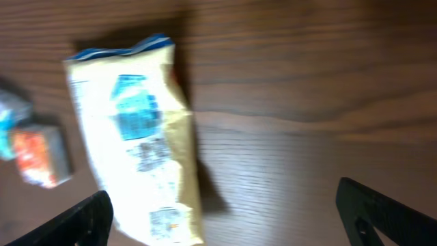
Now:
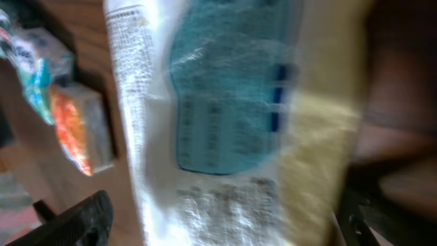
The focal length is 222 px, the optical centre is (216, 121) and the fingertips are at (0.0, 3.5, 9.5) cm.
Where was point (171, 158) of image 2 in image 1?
[119, 138]
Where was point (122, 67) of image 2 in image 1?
[82, 106]
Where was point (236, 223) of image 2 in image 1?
[152, 159]
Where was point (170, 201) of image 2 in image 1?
[122, 156]
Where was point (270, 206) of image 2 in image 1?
[164, 148]
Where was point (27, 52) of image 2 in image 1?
out of view
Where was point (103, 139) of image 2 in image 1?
[62, 159]
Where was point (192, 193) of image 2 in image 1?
[131, 150]
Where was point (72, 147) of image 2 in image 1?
[39, 167]
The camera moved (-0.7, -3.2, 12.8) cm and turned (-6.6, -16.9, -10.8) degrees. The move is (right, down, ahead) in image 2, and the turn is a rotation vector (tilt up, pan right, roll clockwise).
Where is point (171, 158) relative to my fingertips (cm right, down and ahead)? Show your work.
Same point in image 1: (119, 138)
Lens distortion: small
With the camera's turn undone = (119, 138) rotated by (6.6, 16.9, 10.8) degrees = (191, 101)
Disparity in y = 101 − 158 = -57 px
Pixels from centre = 101 − 121 = -20 px
Depth = (focal length × move down − pixels from centre × move ahead) / disparity = (222 × (-3.2) − (-20) × 12.8) / (-57) = (-710.4 − (-256)) / (-57) = -454.4 / (-57) = 8.0 cm
Right of the camera = (x − centre x) × depth / focal length = (171 − 216) × 8.0 / 222 = -1.6 cm
Down from the camera = (y − centre y) × depth / focal length = (158 − 121) × 8.0 / 222 = 1.3 cm
From the fingertips = (right, down, depth) − fingertips = (-1.6, 1.3, 8.0) − (0.0, 3.5, 9.5) = (-1.6, -2.2, -1.5) cm
Between the fingers? no
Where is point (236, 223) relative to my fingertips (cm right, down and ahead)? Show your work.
Same point in image 1: (152, 159)
Lens distortion: small
With the camera's turn undone = (152, 159) rotated by (6.6, 16.9, 10.8) degrees = (216, 126)
Disparity in y = 126 − 223 = -97 px
Pixels from centre = 126 − 121 = 5 px
Depth = (focal length × move down − pixels from centre × move ahead) / disparity = (222 × (-3.2) − 5 × 12.8) / (-97) = (-710.4 − 64) / (-97) = -774.4 / (-97) = 8.0 cm
Right of the camera = (x − centre x) × depth / focal length = (236 − 216) × 8.0 / 222 = 0.7 cm
Down from the camera = (y − centre y) × depth / focal length = (223 − 121) × 8.0 / 222 = 3.7 cm
From the fingertips = (right, down, depth) − fingertips = (0.7, 3.7, 8.0) − (0.0, 3.5, 9.5) = (0.7, 0.2, -1.5) cm
Between the fingers? yes
